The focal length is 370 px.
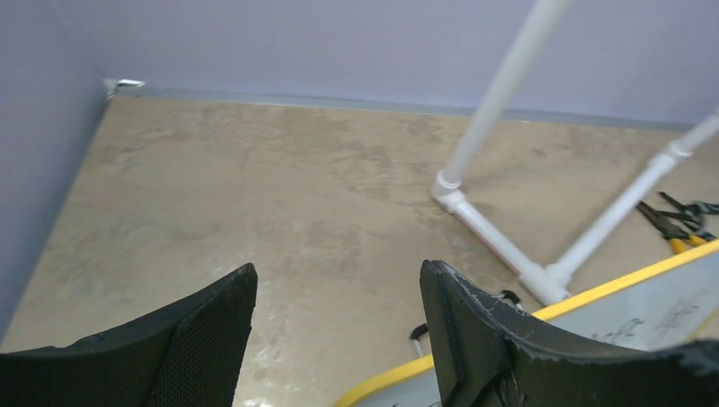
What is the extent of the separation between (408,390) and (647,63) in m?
0.693

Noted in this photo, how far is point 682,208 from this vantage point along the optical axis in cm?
58.1

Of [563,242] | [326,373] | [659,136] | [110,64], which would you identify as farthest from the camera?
[659,136]

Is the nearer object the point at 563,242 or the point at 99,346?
the point at 99,346

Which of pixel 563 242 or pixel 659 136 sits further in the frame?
pixel 659 136

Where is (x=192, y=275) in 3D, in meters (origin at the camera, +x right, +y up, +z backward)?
(-0.215, -0.085, -0.452)

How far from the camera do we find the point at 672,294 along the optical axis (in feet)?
0.801

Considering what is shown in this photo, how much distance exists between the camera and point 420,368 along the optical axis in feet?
0.560

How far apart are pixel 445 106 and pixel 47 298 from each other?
2.065 ft

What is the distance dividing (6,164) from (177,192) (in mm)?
180

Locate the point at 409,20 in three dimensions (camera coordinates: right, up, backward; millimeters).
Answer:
(64, 271, -529)

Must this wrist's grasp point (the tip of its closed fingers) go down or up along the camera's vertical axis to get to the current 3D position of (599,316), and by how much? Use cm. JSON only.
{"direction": "down", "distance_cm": 4.2}

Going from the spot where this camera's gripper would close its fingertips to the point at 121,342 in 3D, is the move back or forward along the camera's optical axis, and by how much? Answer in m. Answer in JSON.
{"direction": "back", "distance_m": 0.081}

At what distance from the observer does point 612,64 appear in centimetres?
60.0

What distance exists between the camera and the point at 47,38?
0.478 metres

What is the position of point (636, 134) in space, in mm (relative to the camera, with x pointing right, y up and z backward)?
(501, 133, -665)

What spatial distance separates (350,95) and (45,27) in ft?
1.409

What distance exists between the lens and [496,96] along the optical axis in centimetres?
36.7

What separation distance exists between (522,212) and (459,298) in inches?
19.59

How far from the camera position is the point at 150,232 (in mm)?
473

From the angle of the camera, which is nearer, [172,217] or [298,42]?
[172,217]

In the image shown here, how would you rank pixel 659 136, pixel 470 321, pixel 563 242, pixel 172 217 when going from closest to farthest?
pixel 470 321 → pixel 172 217 → pixel 563 242 → pixel 659 136

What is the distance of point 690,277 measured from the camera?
235 mm

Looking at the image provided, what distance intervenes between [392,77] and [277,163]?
0.243 metres

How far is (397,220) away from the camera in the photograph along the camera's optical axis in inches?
20.54

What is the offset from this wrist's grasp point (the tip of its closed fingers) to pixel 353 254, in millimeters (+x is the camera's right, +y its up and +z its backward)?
(-7, -40, -340)

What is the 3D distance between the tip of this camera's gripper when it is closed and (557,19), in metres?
0.282
